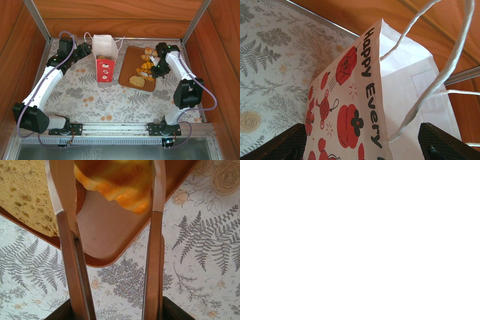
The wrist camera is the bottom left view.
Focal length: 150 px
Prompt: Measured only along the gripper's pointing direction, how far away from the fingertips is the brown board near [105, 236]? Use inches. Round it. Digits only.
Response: 5

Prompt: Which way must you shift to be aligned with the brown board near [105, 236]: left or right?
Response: left

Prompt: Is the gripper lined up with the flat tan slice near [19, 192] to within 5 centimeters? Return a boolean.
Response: False

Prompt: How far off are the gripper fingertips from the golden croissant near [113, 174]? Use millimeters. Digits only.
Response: 109

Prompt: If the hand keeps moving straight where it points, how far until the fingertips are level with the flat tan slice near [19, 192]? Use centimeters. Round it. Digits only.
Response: 10

